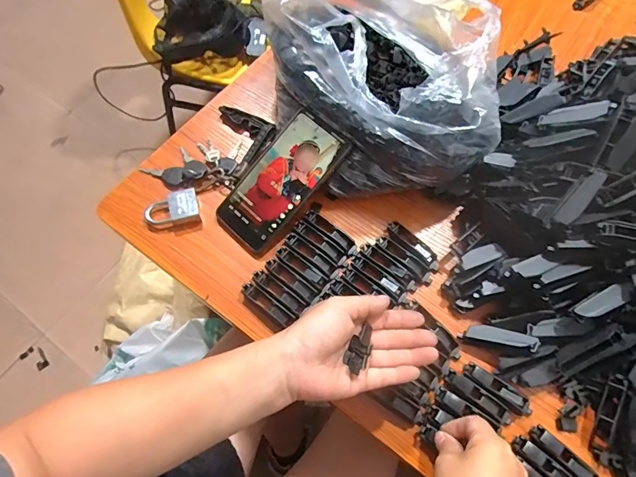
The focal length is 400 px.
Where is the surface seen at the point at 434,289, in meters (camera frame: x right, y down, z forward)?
(0.132, 0.058, 0.451)

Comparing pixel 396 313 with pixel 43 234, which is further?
pixel 43 234

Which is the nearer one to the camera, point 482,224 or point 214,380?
point 214,380

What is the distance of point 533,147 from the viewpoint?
0.448 metres

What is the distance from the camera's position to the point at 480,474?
11.66 inches

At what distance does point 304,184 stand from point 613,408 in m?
0.384

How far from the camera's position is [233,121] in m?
0.520

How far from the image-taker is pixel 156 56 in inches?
37.11

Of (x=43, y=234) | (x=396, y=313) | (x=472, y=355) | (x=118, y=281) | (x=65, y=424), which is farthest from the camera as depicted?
(x=43, y=234)

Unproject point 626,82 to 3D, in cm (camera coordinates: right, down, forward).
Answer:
(38.0, -19.2, 49.2)

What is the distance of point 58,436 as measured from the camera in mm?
276

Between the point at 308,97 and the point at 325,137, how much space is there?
0.168 feet

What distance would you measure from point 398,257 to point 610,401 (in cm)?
25.0

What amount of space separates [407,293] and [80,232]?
3.850ft

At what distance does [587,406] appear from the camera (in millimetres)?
402

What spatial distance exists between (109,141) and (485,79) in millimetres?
1256

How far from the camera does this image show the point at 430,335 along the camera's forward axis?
360mm

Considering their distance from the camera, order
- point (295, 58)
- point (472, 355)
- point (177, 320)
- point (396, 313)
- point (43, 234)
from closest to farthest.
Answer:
1. point (396, 313)
2. point (472, 355)
3. point (295, 58)
4. point (177, 320)
5. point (43, 234)

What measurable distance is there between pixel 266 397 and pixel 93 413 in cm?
12.4

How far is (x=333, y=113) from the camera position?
44.1 cm

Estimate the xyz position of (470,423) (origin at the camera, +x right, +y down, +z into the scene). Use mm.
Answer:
(130, 157, 339)

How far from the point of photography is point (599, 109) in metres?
0.440

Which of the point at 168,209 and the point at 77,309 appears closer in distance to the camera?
the point at 168,209
